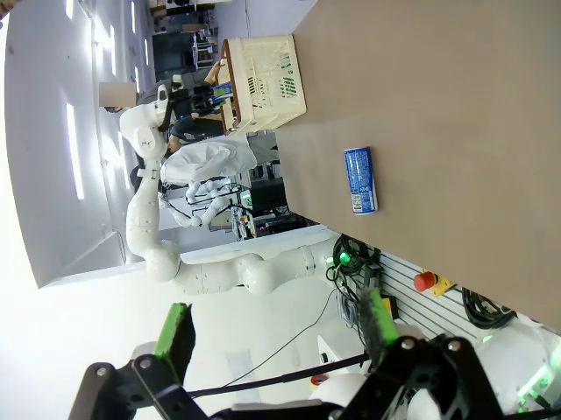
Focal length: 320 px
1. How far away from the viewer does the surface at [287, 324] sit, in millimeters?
about 1862 millimeters
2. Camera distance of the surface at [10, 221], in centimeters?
about 155.7 centimeters
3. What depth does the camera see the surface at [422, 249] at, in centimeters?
about 52.0 centimeters
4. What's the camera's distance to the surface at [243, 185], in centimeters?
about 253.5 centimeters
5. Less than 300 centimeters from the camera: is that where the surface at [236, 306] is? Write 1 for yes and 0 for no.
1
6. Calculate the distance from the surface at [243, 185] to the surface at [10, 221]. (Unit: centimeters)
about 179.6 centimeters
